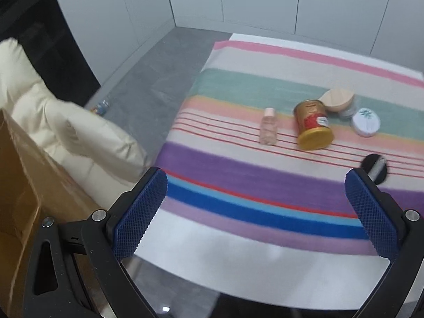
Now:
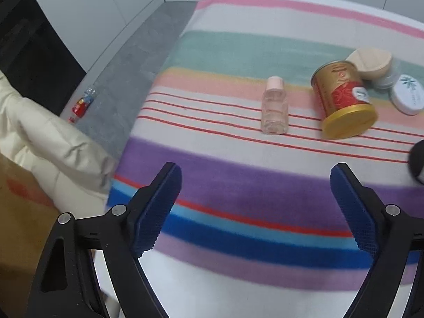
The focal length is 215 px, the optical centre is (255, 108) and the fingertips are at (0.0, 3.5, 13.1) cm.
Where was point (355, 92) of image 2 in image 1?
[318, 119]
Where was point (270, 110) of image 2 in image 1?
[265, 129]
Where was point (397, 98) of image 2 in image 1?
[355, 125]
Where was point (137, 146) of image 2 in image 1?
[172, 148]
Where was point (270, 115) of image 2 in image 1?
[265, 133]
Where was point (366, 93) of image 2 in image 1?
[327, 120]
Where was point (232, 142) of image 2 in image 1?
[238, 148]
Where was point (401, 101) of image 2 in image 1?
[358, 127]
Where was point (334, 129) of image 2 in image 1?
[305, 143]
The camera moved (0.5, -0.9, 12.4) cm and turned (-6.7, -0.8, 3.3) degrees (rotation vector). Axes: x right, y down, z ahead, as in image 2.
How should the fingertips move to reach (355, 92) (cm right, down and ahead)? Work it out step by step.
In image 1: (318, 119)
Lens distortion: too large to triangulate
Depth ≈ 18.0 cm
Right of the camera ≈ 9.0 cm
Down from the camera ≈ -1.4 cm
From the fingertips = (right, down, depth) - fingertips = (9.0, -1.4, 18.0) - (0.0, 3.5, 13.1) = (9.0, -4.9, 4.9) cm
Would the fingertips close on that exact spot? no
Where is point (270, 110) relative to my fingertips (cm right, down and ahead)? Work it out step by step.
In image 1: (265, 129)
Lens distortion: small
Without the rotation = (265, 129) rotated by (6.7, 0.8, -3.3) degrees = (268, 103)
Disparity in y = 103 - 110 = -7 px, too small to triangulate
Depth ≈ 22.5 cm
Right of the camera = (x - centre x) · depth / focal length = (270 - 255) · 22.5 / 215 = 1.6 cm
Down from the camera = (y - centre y) · depth / focal length = (110 - 108) · 22.5 / 215 = 0.2 cm
From the fingertips = (right, down, depth) - fingertips = (1.6, 0.2, 22.5) - (0.0, 3.5, 13.1) = (1.6, -3.3, 9.4) cm
Would the fingertips close on that exact spot? no
